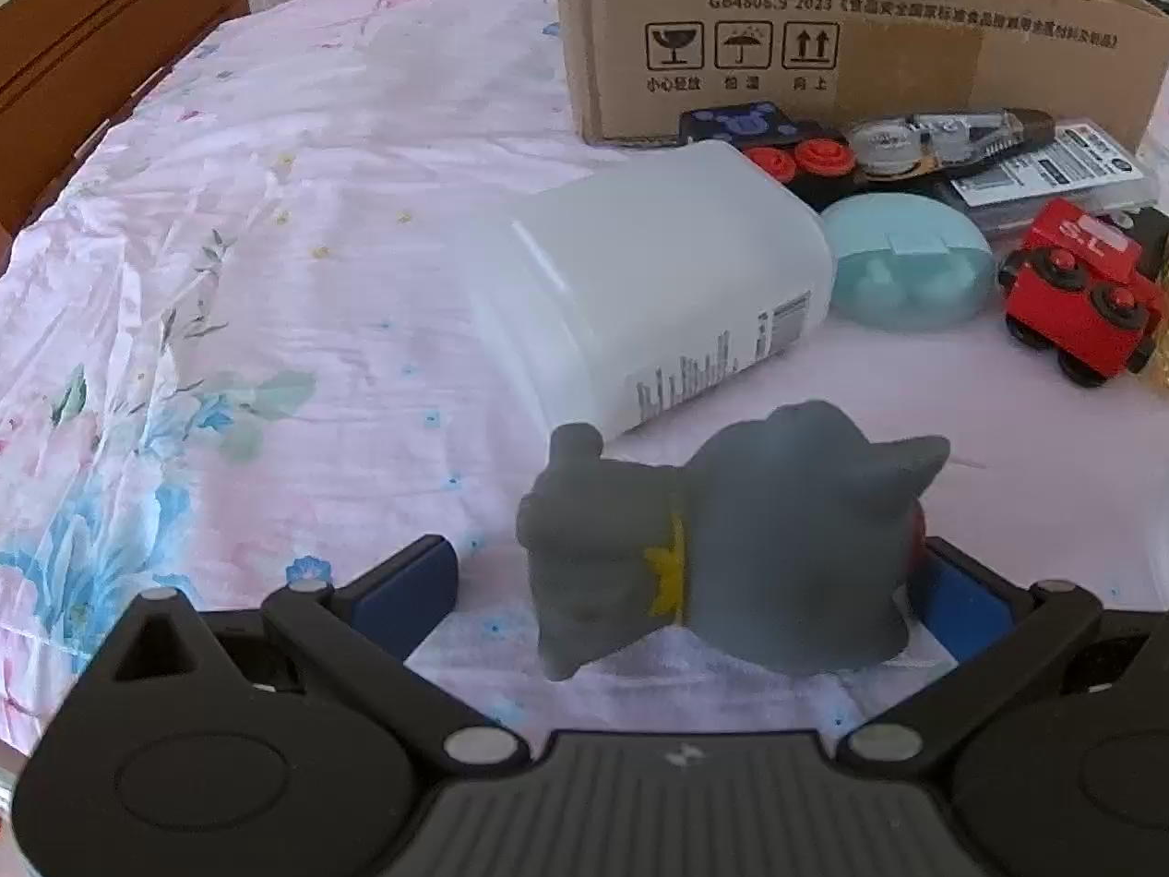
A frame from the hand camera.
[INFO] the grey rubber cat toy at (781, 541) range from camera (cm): 11.2
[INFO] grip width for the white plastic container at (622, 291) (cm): 8.6
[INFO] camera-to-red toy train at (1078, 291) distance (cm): 17.0
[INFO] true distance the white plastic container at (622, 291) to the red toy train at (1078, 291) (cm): 12.7
